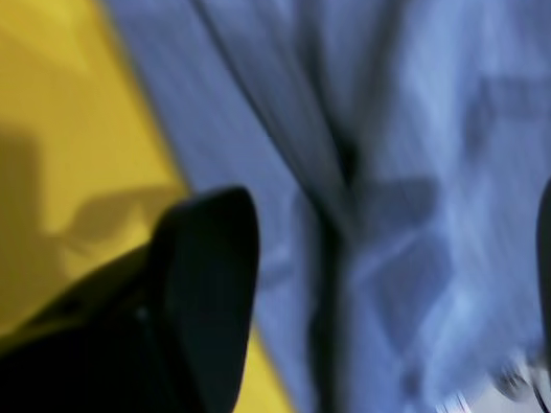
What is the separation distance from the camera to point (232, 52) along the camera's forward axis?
0.176 meters

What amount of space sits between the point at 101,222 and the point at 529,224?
0.143 metres

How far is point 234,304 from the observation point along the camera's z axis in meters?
0.103

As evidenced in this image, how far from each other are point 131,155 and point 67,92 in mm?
21

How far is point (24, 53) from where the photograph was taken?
0.543 ft

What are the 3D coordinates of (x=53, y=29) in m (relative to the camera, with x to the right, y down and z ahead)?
(-0.054, -0.045, 0.167)

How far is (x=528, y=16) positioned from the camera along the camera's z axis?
0.660 feet

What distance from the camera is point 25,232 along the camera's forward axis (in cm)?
16.6

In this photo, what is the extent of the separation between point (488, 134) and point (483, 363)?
8.4 centimetres

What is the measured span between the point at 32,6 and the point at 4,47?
1.3 centimetres

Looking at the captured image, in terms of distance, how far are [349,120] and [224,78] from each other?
3.9 cm

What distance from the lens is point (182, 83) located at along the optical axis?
0.568ft

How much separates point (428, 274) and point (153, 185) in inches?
3.60

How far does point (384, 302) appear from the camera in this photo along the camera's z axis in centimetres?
18.6

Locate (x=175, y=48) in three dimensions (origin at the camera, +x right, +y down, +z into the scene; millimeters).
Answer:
(-26, -43, 172)

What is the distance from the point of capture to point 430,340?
0.191 m

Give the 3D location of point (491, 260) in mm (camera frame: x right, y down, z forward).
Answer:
(78, 20, 196)

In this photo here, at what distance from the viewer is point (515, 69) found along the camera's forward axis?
0.655 feet
